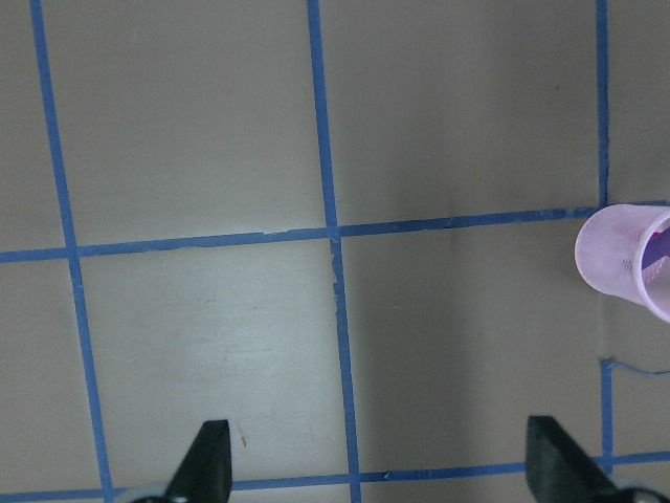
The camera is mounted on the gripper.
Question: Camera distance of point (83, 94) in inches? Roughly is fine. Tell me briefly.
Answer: That's 17 inches.

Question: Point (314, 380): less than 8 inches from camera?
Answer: no

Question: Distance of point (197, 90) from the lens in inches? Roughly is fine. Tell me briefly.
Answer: 17 inches, roughly.

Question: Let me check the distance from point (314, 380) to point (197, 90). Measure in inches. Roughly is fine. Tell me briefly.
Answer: That's roughly 11 inches.

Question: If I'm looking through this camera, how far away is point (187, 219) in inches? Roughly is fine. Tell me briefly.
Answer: Point (187, 219) sits about 17 inches away.

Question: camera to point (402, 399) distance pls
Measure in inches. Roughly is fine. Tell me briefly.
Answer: Maybe 18 inches.

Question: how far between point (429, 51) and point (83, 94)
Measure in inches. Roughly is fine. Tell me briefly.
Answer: About 12 inches.

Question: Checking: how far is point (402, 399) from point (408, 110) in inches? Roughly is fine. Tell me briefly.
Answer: Around 10 inches.

